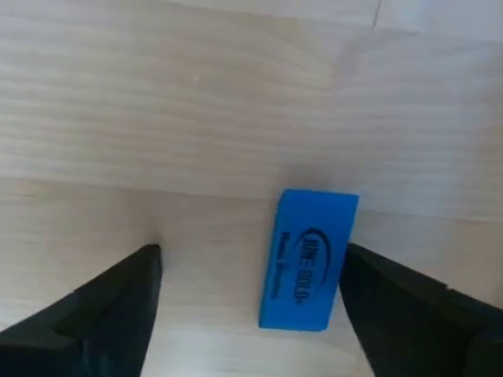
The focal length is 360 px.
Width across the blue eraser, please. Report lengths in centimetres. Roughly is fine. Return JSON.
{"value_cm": 2}
